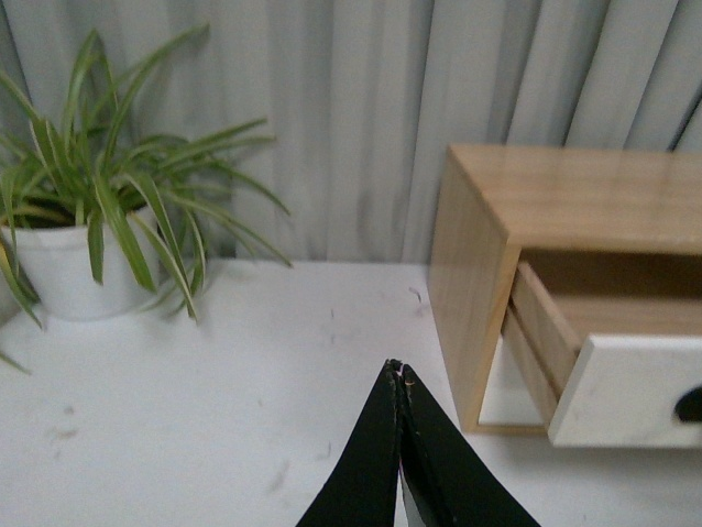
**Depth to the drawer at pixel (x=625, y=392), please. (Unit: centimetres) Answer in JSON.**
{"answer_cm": 24}

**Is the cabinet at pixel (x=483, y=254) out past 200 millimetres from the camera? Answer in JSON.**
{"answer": true}

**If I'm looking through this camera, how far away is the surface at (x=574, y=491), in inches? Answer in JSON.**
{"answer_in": 15}

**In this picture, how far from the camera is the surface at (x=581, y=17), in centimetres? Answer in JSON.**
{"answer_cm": 50}

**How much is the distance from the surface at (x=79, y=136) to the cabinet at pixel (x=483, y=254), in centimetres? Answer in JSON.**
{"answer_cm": 49}

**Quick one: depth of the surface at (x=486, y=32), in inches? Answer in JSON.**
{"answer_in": 20}

